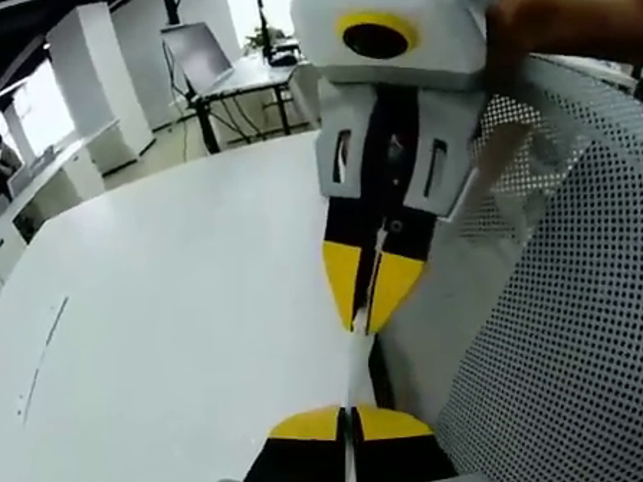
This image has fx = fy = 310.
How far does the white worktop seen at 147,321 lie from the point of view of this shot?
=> About 37.2cm.
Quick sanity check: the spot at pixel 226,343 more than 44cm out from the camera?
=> Nope.
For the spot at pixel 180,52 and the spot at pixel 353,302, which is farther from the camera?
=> The spot at pixel 180,52.
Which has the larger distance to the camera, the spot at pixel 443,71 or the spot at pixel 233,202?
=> The spot at pixel 233,202.
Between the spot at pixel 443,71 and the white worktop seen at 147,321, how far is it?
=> About 44.0cm.
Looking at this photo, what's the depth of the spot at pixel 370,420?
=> About 8.8cm.
